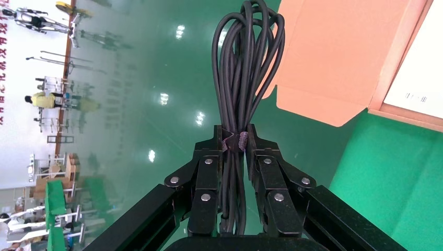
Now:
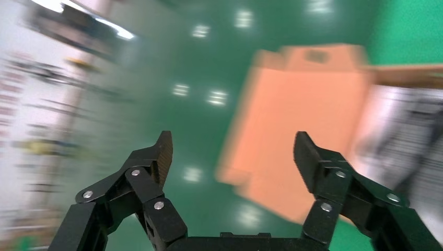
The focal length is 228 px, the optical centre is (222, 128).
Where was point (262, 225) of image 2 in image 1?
[296, 137]
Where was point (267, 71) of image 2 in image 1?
out of view
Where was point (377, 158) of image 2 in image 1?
out of view
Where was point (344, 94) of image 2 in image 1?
out of view
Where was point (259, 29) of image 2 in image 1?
out of view
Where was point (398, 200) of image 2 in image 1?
on the gripper
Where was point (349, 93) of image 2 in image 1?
out of view
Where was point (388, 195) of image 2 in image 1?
on the gripper
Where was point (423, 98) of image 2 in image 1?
out of view
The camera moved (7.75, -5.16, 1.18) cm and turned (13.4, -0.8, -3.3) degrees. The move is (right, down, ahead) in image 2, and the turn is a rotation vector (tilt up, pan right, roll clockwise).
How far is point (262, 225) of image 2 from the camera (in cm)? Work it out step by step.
Same point in image 1: (296, 137)
Lens distortion: small
Without the rotation = (296, 137) rotated by (-13.4, 0.8, 3.3) degrees = (300, 197)
Shift in x = 300 - 262 = 38 px
Pixels from centre = 300 - 222 = 78 px
Depth = (focal length × move right - pixels from centre × move ahead) / shift = (228 × 7.75 - 78 × 1.18) / 38 = (1767 - 92.04) / 38 = 1674.96 / 38 = 44.1 cm
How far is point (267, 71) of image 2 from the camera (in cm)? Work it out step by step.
Same point in image 1: out of view, so can't triangulate
Depth ≈ 50.6 cm
